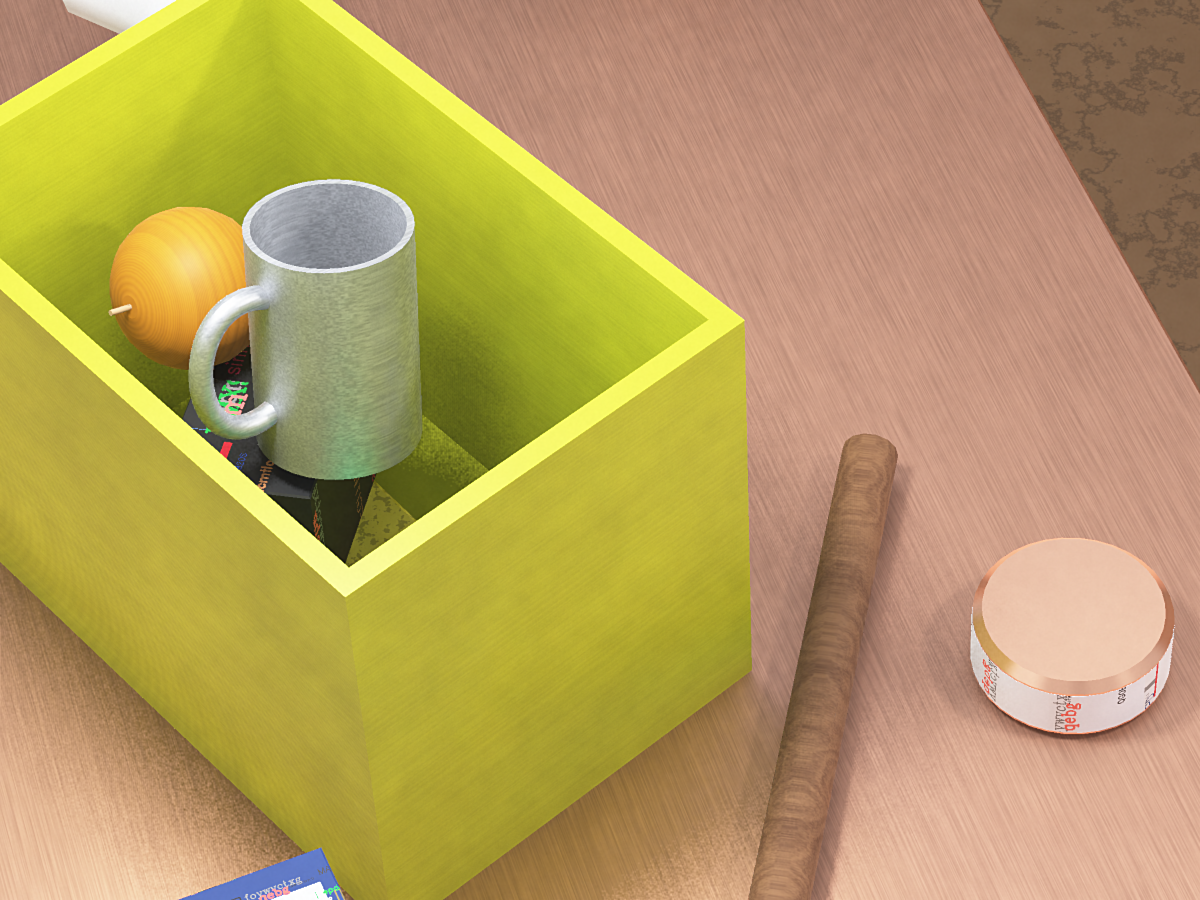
Operator: In this picture, how far from the camera is the spot at x=142, y=293? No need to be exact.
Robot: That's 5 ft.
Operator: In this picture, how far from the camera is the mug seen at x=323, y=332? No need to be exact.
Robot: That's 5 ft.
Operator: In this picture, how far from the camera is the can seen at x=1071, y=635? No need to be exact.
Robot: That's 6 ft.
Operator: In this picture, how far from the camera is the spot at x=109, y=523? No need to be exact.
Robot: That's 5 ft.
Operator: In this picture, how far from the camera is the spot at x=142, y=685? No need to be exact.
Robot: That's 6 ft.
Operator: In this picture, how far from the camera is the spot at x=375, y=177? No need to be exact.
Robot: That's 6 ft.
Operator: Find the depth of the spot at x=528, y=404. No need to be exact.
Robot: Depth: 6 ft.
Operator: From the mug seen at x=323, y=332, how far is the can seen at x=1071, y=635? No need to be exact.
Robot: I get 1 ft.
